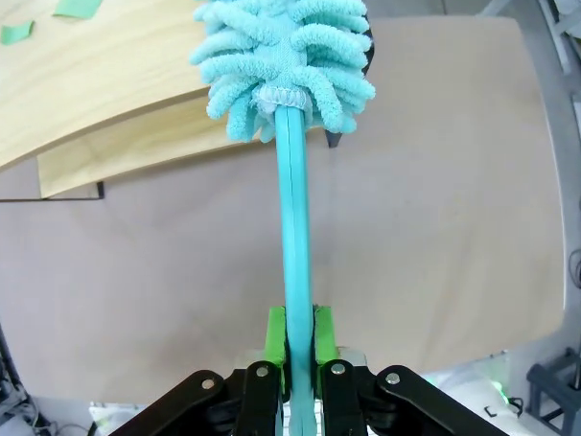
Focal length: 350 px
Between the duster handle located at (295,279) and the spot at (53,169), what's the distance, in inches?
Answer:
16.5 inches
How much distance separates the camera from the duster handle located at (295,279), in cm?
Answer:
11.8 centimetres
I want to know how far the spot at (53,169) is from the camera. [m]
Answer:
0.382 metres
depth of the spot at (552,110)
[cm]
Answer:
130.8 centimetres
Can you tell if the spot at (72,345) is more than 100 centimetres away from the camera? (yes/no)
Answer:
no
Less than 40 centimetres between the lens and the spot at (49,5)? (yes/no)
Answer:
yes
